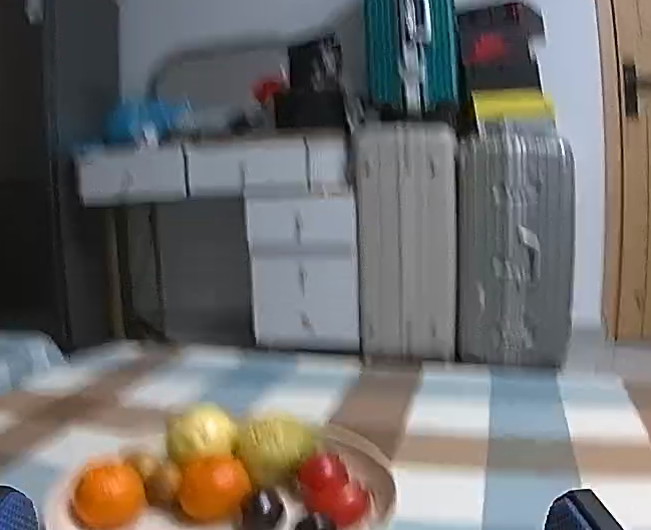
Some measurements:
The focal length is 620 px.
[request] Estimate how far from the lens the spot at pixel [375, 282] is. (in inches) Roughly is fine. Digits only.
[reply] 74
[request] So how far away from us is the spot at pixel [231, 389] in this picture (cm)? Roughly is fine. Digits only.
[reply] 57
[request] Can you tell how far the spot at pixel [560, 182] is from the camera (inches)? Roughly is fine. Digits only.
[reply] 67
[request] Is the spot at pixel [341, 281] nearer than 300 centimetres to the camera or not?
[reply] yep
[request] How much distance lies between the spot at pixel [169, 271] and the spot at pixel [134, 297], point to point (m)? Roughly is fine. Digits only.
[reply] 0.19
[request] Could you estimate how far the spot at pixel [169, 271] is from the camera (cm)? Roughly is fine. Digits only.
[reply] 254
